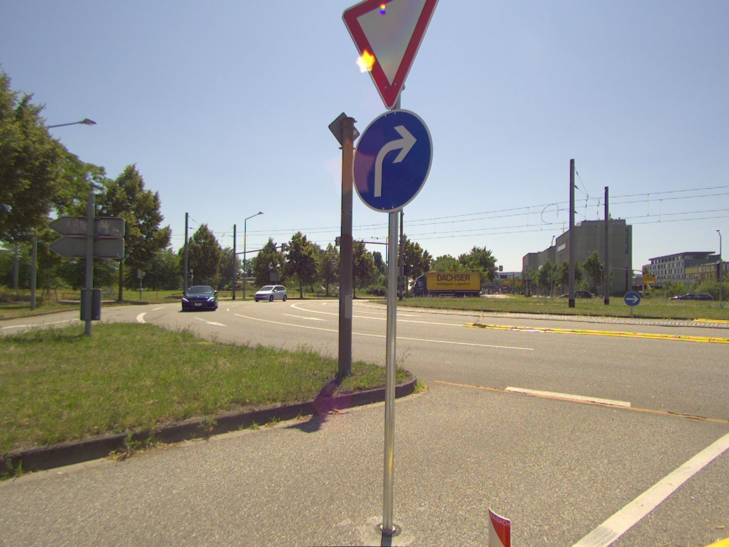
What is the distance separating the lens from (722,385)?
261 inches

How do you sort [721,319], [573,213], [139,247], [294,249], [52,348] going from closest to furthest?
[52,348]
[721,319]
[573,213]
[139,247]
[294,249]

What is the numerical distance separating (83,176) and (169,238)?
7.91 m

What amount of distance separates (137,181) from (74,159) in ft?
18.2

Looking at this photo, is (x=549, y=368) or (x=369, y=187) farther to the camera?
(x=549, y=368)

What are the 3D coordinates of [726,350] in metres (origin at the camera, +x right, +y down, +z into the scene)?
(7.88, 1.61, 9.86)

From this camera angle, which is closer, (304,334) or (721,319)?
(304,334)

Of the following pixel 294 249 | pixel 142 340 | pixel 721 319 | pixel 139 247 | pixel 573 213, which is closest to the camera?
pixel 142 340

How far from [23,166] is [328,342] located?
15958mm

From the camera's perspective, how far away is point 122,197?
36063mm

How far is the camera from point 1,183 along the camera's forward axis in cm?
1757

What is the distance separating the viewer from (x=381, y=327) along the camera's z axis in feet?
47.9

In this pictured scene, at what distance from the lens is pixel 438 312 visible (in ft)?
67.3

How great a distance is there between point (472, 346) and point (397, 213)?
27.6 ft

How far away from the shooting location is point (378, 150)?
2.88 meters

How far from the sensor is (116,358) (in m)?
7.71

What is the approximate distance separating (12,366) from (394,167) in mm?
7098

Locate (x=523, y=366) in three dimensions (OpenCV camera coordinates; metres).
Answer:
(2.84, 1.59, 8.04)

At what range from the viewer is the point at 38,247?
2400 centimetres

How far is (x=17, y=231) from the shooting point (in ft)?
69.8

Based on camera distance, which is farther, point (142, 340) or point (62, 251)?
point (62, 251)

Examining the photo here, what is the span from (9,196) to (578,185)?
29835 millimetres

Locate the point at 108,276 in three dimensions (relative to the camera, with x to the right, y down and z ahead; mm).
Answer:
(-45618, 523, 79207)
